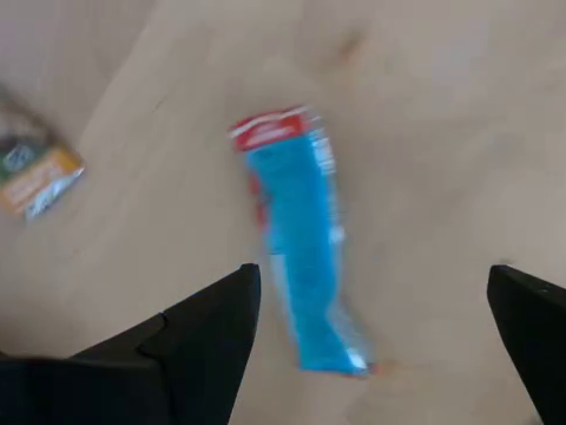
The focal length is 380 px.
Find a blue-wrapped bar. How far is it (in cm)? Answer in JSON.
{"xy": [303, 241], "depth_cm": 16.8}
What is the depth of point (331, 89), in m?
0.17
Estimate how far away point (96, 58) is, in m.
0.16
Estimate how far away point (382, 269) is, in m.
0.20
